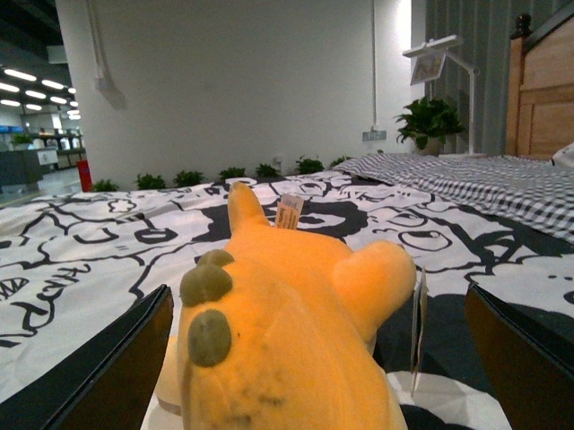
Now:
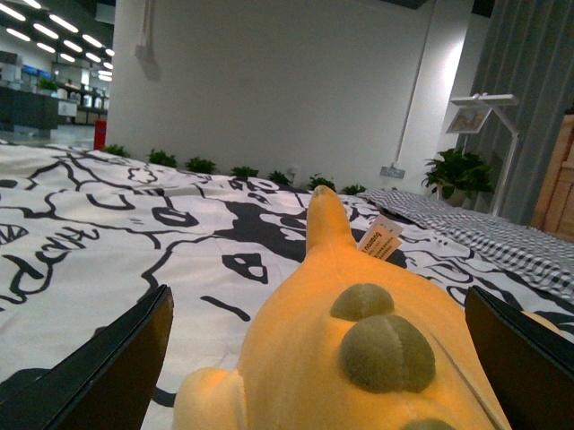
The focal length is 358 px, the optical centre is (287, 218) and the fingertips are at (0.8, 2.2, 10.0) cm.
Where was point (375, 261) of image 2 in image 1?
[275, 231]
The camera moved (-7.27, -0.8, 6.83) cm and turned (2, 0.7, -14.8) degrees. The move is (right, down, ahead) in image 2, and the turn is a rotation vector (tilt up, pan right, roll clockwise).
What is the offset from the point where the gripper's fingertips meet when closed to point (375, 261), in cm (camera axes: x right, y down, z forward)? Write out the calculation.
Match in image 1: (275, 231)
Lens distortion: small
With the camera's turn undone = (275, 231) rotated by (-2, -0.7, 14.8) degrees = (266, 239)
Parallax in x = 266 − 375 = -109 px
Pixels from centre = 266 − 287 = -21 px
Depth = (focal length × move right − pixels from centre × move ahead) ÷ parallax = (358 × (-7.27) − (-21) × 6.83) ÷ (-109) = (-2602.66 − (-143.43)) ÷ (-109) = -2459.23 ÷ (-109) = 22.6 cm
Right of the camera = (x − centre x) × depth ÷ focal length = (375 − 287) × 22.6 ÷ 358 = 5.6 cm
Down from the camera = (y − centre y) × depth ÷ focal length = (261 − 218) × 22.6 ÷ 358 = 2.7 cm
From the fingertips = (right, down, depth) − fingertips = (5.6, 2.7, 22.6) − (0.8, 2.2, 10.0) = (4.8, 0.5, 12.6) cm
Between the fingers? no
